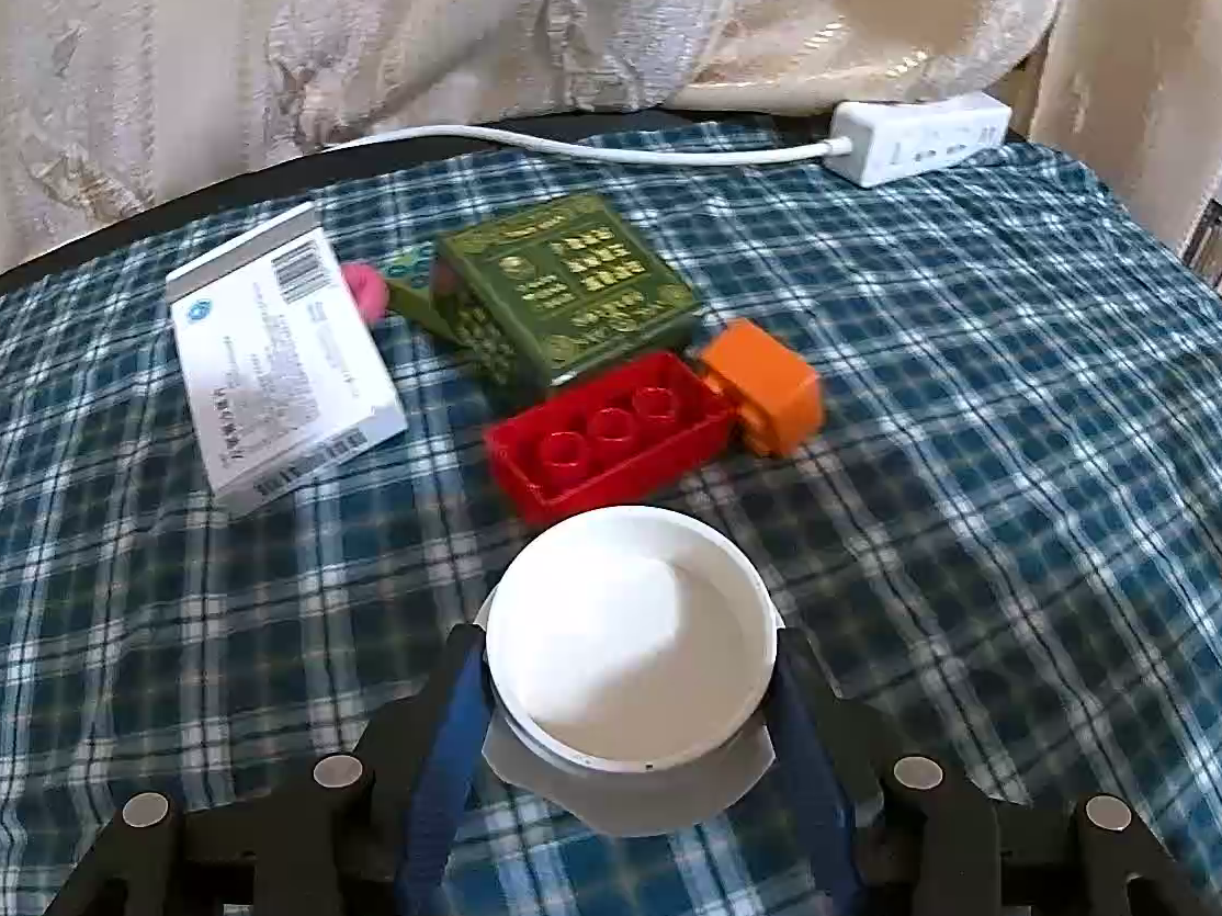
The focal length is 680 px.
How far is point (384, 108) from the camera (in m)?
0.34
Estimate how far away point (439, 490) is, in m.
0.20
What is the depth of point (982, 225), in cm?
33.6
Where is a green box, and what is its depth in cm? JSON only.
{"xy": [568, 287], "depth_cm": 20.4}
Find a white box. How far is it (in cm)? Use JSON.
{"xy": [283, 364], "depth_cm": 18.9}
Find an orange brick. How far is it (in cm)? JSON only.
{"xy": [766, 386], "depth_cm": 18.9}
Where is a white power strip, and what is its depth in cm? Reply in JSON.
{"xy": [925, 134], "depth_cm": 34.7}
